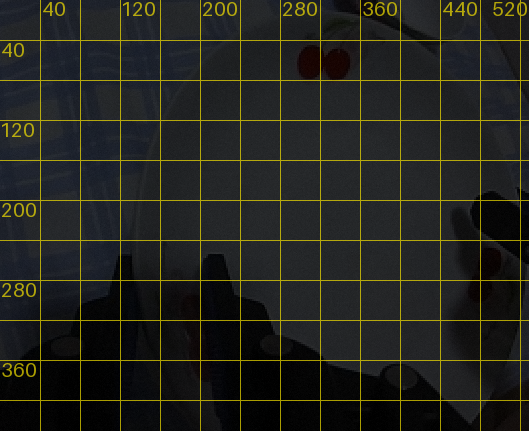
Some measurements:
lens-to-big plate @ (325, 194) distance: 16.8 centimetres
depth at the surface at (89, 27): 19.7 centimetres
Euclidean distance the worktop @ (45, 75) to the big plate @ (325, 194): 15.3 centimetres
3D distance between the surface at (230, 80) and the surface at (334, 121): 5.6 centimetres
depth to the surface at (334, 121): 17.3 centimetres
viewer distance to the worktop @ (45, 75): 18.3 centimetres
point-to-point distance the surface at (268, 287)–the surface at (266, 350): 6.9 centimetres
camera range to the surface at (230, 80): 13.7 centimetres
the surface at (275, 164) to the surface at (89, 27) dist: 13.7 centimetres
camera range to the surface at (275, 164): 15.9 centimetres
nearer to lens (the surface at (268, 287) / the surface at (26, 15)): The surface at (268, 287)
